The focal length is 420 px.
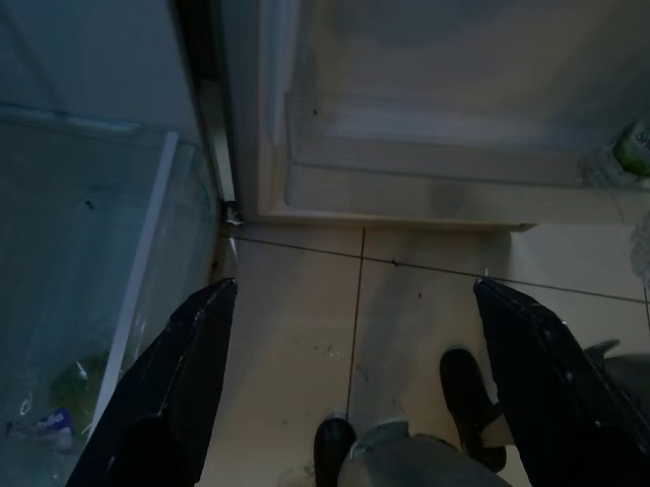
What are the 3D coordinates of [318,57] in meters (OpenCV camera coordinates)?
(-0.009, -0.163, 0.364)

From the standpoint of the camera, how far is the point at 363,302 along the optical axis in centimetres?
69.7

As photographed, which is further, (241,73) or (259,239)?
(259,239)

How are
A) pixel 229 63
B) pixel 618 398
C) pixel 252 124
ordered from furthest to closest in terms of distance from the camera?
pixel 252 124 → pixel 229 63 → pixel 618 398

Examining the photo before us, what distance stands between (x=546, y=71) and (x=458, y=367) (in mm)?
466

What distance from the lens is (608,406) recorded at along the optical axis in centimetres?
6.6

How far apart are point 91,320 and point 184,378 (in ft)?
1.799

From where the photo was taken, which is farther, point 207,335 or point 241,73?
point 241,73

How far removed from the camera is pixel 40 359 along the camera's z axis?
510mm

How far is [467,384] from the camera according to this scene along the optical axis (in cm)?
65.1

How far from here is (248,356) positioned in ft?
2.135

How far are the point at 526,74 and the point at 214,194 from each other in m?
0.402

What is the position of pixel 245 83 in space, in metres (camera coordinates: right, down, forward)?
(-0.069, -0.131, 0.341)

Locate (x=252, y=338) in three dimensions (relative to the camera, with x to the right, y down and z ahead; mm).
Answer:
(-121, 153, 659)

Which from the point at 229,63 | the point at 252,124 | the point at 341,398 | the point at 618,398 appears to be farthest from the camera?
the point at 341,398

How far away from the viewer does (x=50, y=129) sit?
421mm

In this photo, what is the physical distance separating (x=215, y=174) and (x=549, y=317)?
0.530m

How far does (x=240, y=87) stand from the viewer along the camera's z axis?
34.8 centimetres

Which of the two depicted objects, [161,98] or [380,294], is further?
[380,294]

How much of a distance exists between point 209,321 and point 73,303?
55.3cm

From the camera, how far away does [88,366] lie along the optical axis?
50.0cm

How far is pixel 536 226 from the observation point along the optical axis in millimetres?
776

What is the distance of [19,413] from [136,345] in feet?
0.760
